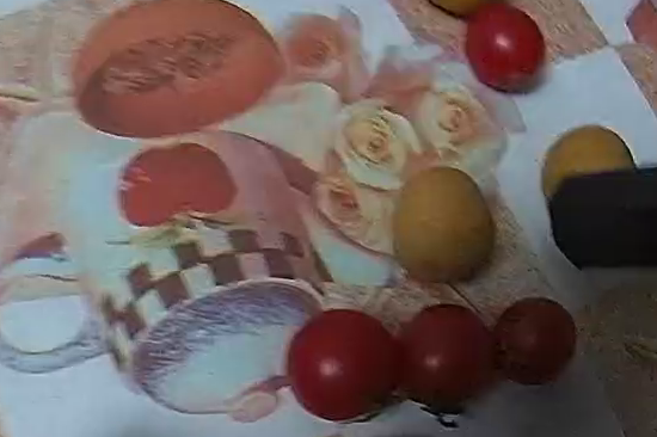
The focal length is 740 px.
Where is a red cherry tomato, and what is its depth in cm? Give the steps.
Location: (341, 363)
Opposite edges: (287, 365), (399, 365)
Span in the image = 399 - 287 = 112 px
Physical span ~ 2.2 cm
Distance from the camera = focal length * physical span / span in the image = 740 * 2.2 / 112 = 14.5 cm
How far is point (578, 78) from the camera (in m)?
0.194
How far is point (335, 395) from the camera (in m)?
0.141
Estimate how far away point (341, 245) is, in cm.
16.7
